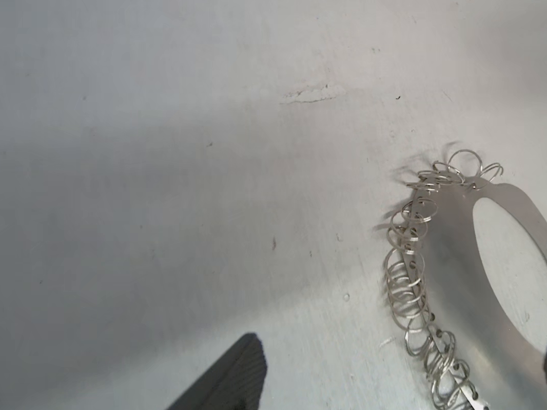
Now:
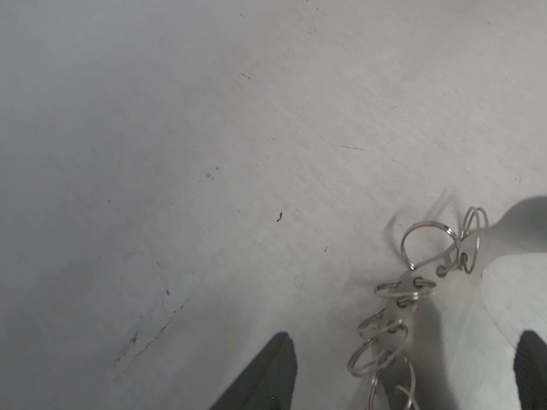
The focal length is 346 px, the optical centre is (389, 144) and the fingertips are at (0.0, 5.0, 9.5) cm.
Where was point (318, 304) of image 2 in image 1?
[396, 151]
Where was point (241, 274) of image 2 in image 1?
[366, 108]
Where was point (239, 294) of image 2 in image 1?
[361, 115]
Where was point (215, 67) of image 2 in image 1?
[400, 2]
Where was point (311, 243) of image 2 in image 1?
[407, 122]
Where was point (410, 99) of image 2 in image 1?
[485, 98]
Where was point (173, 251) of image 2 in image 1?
[338, 69]
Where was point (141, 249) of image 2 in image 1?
[323, 54]
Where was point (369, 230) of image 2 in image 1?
[436, 139]
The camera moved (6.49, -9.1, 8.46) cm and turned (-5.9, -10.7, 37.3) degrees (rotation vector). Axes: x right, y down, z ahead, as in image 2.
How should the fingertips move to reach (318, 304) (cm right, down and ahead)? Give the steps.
Same point in image 1: (396, 151)
Lens distortion: small
Corrected for the turn = (396, 151) rotated by (5.9, 10.7, -37.3) degrees = (449, 91)
Disparity in y = 91 - 304 = -213 px
Pixels from centre = 91 - 144 = -53 px
Depth = (focal length * move down - pixels from centre * move ahead) / disparity = (346 * (-9.1) - (-53) * 8.46) / (-213) = (-3148.6 - (-448.38)) / (-213) = -2700.22 / (-213) = 12.7 cm
Right of the camera ~ -2.6 cm
Down from the camera ~ 5.5 cm
From the fingertips = (right, down, depth) - fingertips = (-2.6, 5.5, 12.7) - (0.0, 5.0, 9.5) = (-2.6, 0.5, 3.2) cm
Would closing now pinch that exact spot? no
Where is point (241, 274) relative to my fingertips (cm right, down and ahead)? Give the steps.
Same point in image 1: (366, 108)
Lens distortion: small
Corrected for the turn = (366, 108) rotated by (5.9, 10.7, -37.3) degrees = (398, 75)
Disparity in y = 75 - 274 = -199 px
Pixels from centre = 75 - 144 = -69 px
Depth = (focal length * move down - pixels from centre * move ahead) / disparity = (346 * (-9.1) - (-69) * 8.46) / (-199) = (-3148.6 - (-583.74)) / (-199) = -2564.86 / (-199) = 12.9 cm
Right of the camera ~ -5.6 cm
Down from the camera ~ 4.6 cm
From the fingertips = (right, down, depth) - fingertips = (-5.6, 4.6, 12.9) - (0.0, 5.0, 9.5) = (-5.6, -0.4, 3.4) cm
Would closing now pinch that exact spot? no
